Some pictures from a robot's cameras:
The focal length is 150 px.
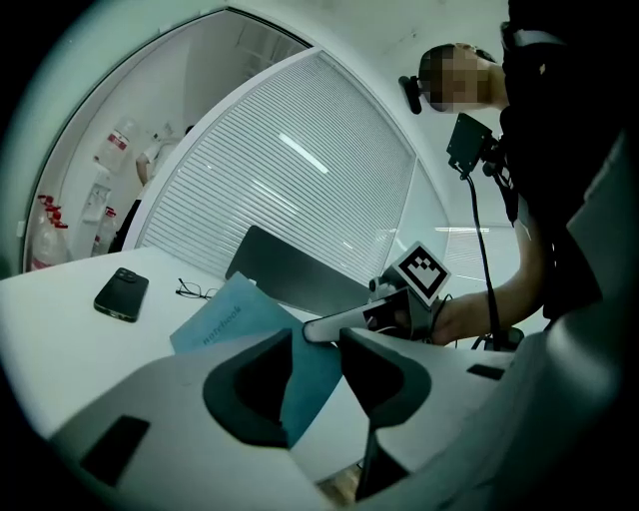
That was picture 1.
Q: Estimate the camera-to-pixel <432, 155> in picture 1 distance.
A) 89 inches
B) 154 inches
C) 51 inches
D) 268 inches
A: C) 51 inches
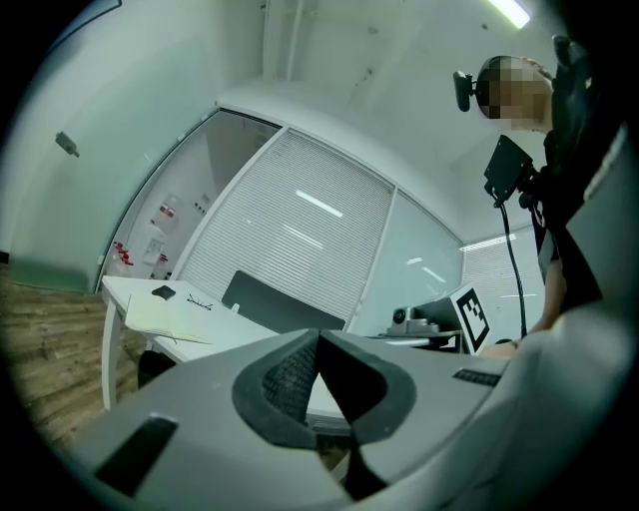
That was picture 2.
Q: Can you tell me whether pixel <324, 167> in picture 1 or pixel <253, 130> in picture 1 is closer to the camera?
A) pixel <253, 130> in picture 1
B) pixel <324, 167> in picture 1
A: A) pixel <253, 130> in picture 1
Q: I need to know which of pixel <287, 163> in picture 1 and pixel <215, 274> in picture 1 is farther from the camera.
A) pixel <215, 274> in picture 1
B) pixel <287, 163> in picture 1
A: B) pixel <287, 163> in picture 1
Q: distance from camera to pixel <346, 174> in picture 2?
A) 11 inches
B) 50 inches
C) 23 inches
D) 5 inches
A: B) 50 inches
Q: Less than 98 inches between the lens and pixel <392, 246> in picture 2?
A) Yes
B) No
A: A) Yes
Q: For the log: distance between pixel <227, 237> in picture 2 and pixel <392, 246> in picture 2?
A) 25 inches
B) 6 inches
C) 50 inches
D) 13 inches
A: C) 50 inches
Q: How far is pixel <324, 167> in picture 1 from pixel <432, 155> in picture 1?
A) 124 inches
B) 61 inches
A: B) 61 inches
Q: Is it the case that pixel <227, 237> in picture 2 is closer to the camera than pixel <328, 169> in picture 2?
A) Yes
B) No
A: A) Yes
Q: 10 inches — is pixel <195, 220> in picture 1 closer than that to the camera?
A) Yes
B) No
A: B) No
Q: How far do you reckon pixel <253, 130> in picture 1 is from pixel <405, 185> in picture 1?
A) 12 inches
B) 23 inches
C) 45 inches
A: C) 45 inches
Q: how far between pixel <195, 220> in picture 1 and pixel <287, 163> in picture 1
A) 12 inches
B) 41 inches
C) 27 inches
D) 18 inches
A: D) 18 inches
